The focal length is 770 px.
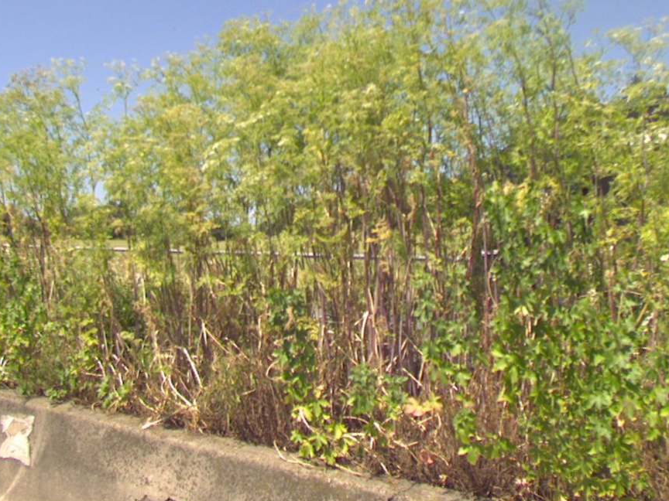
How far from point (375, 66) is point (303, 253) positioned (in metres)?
0.73

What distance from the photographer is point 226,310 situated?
11.5 feet

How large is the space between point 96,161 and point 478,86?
5.61 ft

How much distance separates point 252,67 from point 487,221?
1358 mm

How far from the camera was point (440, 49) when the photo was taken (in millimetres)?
3015

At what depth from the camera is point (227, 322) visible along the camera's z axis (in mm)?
3699

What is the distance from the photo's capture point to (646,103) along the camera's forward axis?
7.75ft

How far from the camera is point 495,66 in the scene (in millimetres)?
3133

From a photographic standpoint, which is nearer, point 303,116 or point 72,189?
point 303,116

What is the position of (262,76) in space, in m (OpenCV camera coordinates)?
(-0.39, -0.90, 4.10)

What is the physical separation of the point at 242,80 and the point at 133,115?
0.75 m

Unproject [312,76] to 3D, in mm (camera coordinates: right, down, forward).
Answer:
(-105, -753, 3431)

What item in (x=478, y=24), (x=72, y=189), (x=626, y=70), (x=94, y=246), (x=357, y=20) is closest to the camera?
(x=626, y=70)

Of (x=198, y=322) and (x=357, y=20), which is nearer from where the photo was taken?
(x=357, y=20)

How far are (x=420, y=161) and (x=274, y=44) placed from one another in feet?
4.36

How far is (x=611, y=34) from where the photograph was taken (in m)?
2.48

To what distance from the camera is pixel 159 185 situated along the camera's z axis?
3.23m

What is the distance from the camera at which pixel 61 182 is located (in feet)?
14.3

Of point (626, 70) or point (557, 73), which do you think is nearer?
point (626, 70)

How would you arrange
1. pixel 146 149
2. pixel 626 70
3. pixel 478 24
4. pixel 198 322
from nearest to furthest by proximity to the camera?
pixel 626 70
pixel 478 24
pixel 146 149
pixel 198 322

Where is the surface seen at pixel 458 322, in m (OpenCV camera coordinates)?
(0.57, 0.33, 3.68)

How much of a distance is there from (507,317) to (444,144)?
127 centimetres

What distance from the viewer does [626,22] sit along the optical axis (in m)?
2.43
